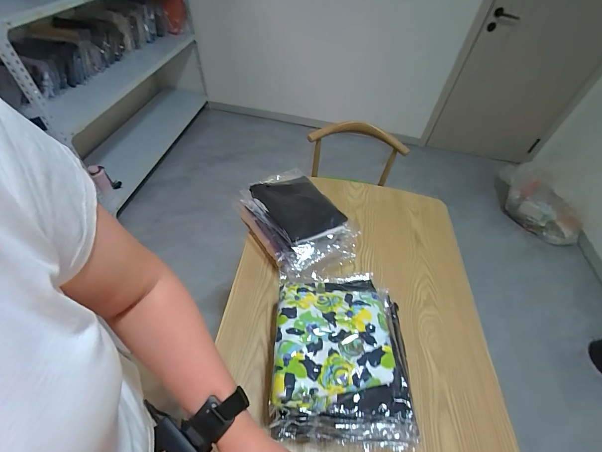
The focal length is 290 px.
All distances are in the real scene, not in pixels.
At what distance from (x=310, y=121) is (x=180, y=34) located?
1.16 m

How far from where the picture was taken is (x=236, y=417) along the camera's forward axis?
12.29 inches

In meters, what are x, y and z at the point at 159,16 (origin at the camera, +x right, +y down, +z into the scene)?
(-0.983, -1.456, 2.016)

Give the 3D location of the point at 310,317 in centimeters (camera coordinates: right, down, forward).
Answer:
(1.8, 16.8, 53.5)

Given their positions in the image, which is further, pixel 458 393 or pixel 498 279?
pixel 498 279

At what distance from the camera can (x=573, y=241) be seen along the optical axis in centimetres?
190.8

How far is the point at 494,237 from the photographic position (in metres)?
2.05

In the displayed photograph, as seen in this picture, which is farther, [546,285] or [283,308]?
[546,285]

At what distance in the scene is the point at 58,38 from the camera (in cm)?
144.4

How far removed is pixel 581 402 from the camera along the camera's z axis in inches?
53.68

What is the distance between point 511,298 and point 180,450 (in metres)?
2.01

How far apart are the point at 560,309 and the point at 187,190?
2.42m

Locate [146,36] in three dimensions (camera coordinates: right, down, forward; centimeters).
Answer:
(-102.3, -125.3, 191.6)

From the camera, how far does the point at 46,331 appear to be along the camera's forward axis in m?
0.16

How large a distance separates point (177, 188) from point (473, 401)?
2000 millimetres

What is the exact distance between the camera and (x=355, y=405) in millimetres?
441

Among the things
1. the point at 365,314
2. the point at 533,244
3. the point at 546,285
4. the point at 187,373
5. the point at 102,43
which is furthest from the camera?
the point at 533,244

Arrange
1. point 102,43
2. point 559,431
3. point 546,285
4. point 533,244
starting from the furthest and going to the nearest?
point 533,244 > point 546,285 > point 102,43 > point 559,431

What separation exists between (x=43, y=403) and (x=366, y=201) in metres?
0.87

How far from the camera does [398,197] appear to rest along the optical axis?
92.9cm

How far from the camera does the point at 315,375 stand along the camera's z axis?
461 mm

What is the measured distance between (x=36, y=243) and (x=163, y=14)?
2.48 metres

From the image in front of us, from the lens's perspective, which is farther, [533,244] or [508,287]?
[533,244]
